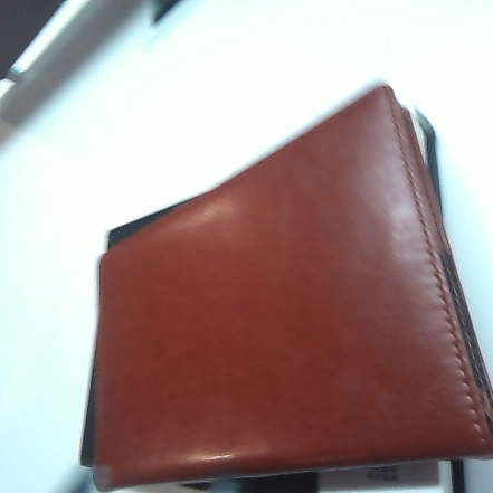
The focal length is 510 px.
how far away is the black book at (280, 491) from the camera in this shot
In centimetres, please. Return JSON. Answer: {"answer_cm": 23.1}
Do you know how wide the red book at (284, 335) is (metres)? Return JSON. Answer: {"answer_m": 0.145}
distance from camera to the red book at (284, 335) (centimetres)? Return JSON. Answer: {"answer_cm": 22.1}
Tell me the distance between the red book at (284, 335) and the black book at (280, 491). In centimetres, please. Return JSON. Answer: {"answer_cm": 7.2}
